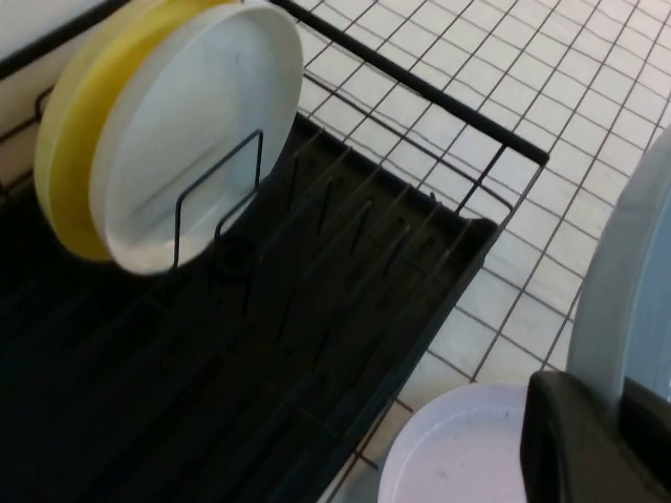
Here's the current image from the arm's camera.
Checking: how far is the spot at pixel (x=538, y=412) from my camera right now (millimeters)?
Approximately 110 millimeters.
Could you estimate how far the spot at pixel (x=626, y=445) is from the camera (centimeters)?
Approximately 8.7 centimeters.
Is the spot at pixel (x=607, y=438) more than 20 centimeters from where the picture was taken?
Nope.
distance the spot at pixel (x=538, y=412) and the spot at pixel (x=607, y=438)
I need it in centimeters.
Approximately 2.1 centimeters.
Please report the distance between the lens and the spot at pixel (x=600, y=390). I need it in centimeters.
Approximately 10.3 centimeters.
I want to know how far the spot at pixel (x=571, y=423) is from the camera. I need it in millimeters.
Approximately 93 millimeters.
